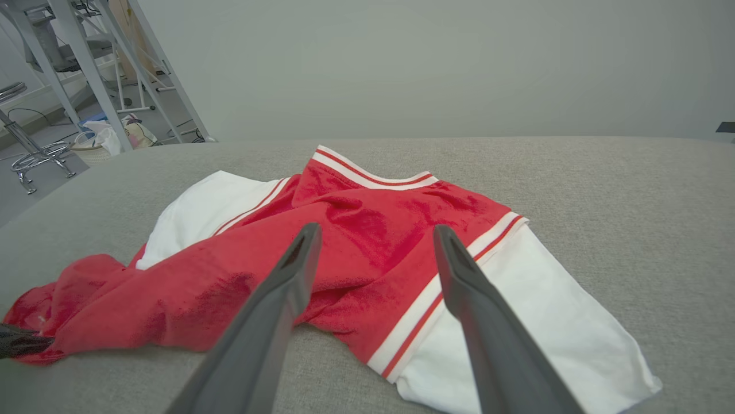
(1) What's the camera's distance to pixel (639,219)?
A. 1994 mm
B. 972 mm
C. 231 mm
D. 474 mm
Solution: C
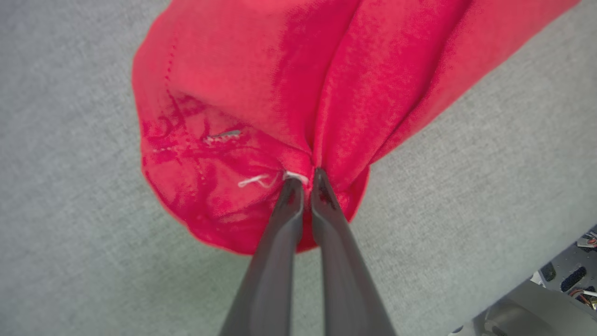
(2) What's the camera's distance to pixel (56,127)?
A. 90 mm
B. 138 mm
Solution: A
